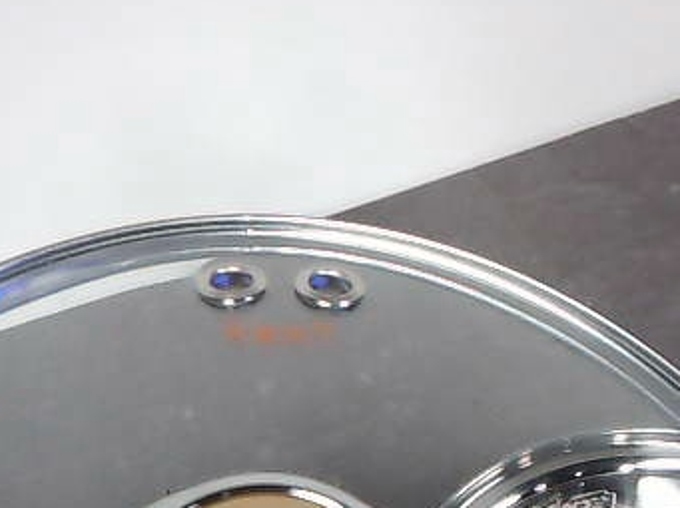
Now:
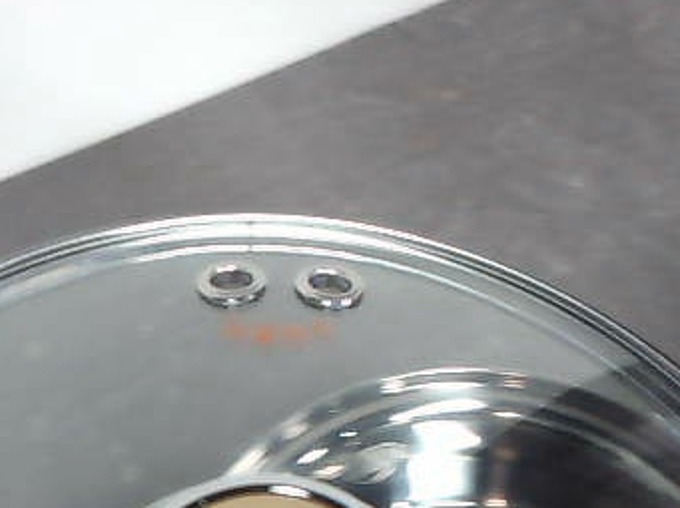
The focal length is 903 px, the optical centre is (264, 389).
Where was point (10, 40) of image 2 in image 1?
[270, 121]
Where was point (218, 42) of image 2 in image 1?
[451, 131]
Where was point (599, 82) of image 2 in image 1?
out of view
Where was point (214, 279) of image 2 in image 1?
moved
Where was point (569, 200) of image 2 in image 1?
out of view
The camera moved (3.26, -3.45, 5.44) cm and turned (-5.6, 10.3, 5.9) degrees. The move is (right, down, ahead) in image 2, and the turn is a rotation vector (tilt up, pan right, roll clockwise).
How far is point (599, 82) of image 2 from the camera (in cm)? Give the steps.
Match in image 1: out of view, so can't triangulate
Depth: about 76.3 cm
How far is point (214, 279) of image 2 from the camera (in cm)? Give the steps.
Match in image 1: it moved, so can't triangulate
Depth: about 20.2 cm
